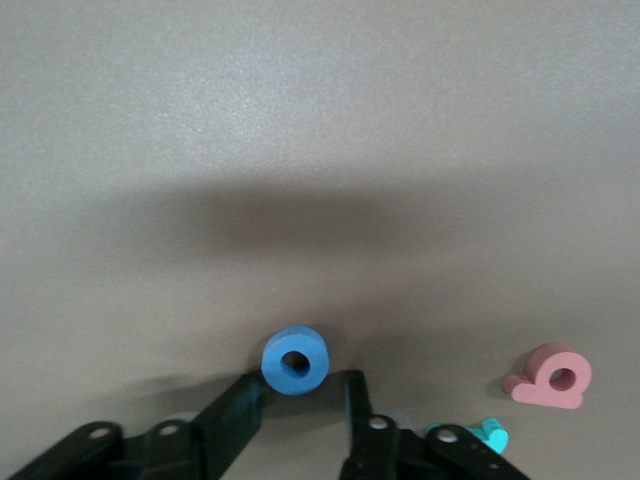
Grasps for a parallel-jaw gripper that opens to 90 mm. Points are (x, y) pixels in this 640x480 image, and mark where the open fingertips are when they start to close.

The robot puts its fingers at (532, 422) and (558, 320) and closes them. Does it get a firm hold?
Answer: Yes

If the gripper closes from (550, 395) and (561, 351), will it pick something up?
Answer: No

